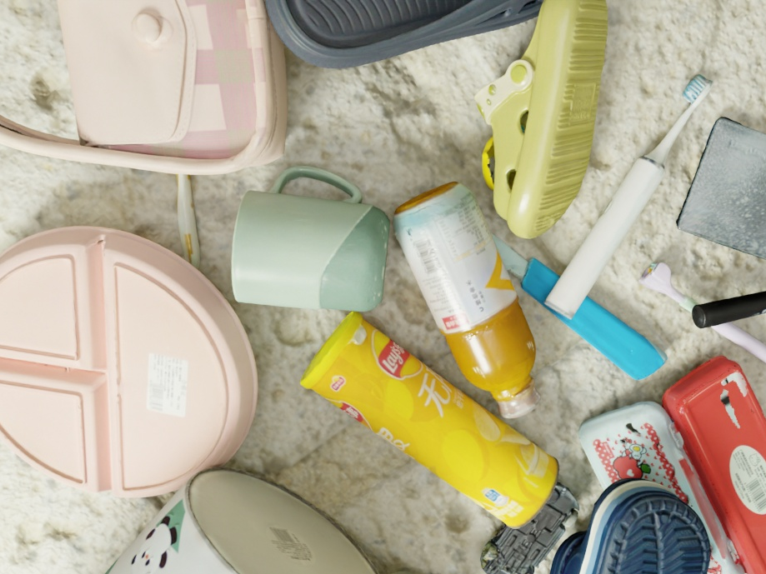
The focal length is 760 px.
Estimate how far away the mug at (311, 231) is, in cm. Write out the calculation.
Edge pixels: (232, 239), (389, 239)
Real span across the view ≈ 11.8 cm
Span in pixels = 389 − 232 = 157 px
Depth = focal length × real span / span in pixels = 760 × 11.8 / 157 = 57.1 cm
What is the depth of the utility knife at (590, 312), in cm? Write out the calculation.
Edge pixels: (493, 236), (661, 367)
Real span across the view ≈ 17.6 cm
Span in pixels = √((661 − 493)² + (367 − 236)²) = 213 px
Depth = focal length × real span / span in pixels = 760 × 17.6 / 213 = 62.8 cm
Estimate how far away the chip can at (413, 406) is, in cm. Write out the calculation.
Edge pixels: (322, 344), (542, 507)
Real span across the view ≈ 22.1 cm
Span in pixels = √((542 − 322)² + (507 − 344)²) = 274 px
Depth = focal length × real span / span in pixels = 760 × 22.1 / 274 = 61.3 cm
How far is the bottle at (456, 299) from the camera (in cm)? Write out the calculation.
Edge pixels: (423, 192), (523, 416)
Real span across the view ≈ 19.3 cm
Span in pixels = √((523 − 423)² + (416 − 192)²) = 245 px
Depth = focal length × real span / span in pixels = 760 × 19.3 / 245 = 59.9 cm
